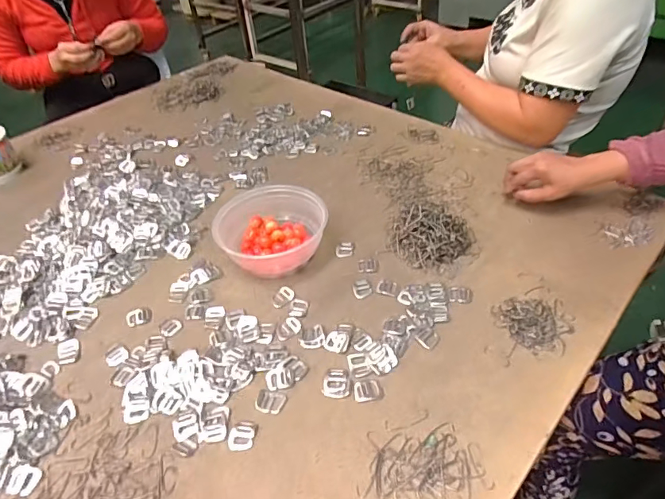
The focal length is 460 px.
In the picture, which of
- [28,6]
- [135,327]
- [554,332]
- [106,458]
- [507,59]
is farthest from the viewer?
[28,6]

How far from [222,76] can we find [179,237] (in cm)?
73.4

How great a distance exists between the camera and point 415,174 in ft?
2.85

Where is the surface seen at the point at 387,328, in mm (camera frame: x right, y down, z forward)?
(71, 102, 598)

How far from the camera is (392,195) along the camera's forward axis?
32.34 inches

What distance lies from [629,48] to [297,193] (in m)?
0.59

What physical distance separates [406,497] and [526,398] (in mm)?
176

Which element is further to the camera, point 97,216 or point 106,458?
point 97,216

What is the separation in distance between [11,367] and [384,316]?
0.48 m

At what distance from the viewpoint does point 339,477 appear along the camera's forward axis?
1.539 feet

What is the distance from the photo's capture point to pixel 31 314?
0.67 metres

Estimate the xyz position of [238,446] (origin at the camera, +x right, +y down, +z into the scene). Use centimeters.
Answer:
(-10.0, 21.1, 50.1)

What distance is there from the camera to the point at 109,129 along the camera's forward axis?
1119 mm

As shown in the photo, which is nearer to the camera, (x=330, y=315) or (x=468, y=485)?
(x=468, y=485)

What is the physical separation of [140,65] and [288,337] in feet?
3.91

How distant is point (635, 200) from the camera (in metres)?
0.75

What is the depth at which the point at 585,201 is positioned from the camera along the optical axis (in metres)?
0.76

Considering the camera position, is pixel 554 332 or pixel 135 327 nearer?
pixel 554 332

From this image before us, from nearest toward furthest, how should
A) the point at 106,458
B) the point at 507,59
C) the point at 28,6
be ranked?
the point at 106,458
the point at 507,59
the point at 28,6

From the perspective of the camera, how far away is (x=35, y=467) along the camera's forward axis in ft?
1.65

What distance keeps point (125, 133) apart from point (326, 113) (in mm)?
473

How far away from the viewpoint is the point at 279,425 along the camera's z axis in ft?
1.69

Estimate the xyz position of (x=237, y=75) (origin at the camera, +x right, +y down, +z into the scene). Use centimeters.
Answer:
(-26.2, -47.9, 128.8)
